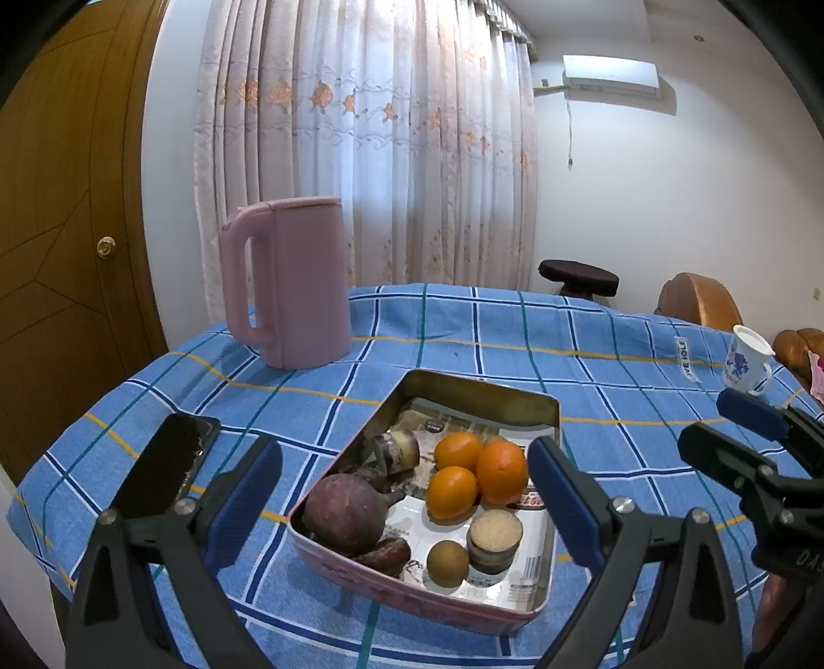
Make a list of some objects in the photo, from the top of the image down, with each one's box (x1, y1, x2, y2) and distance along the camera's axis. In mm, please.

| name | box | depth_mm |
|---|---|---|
| pink plastic pitcher | [220, 197, 352, 369] | 371 |
| dark brown stool | [539, 260, 619, 301] | 1834 |
| black smartphone | [111, 414, 220, 519] | 206 |
| orange fruit | [434, 432, 483, 472] | 226 |
| orange fruit | [476, 440, 528, 505] | 196 |
| orange fruit | [426, 466, 478, 520] | 195 |
| purple beetroot | [303, 473, 405, 555] | 149 |
| small jar | [467, 509, 523, 574] | 158 |
| small brown round fruit | [426, 540, 469, 588] | 152 |

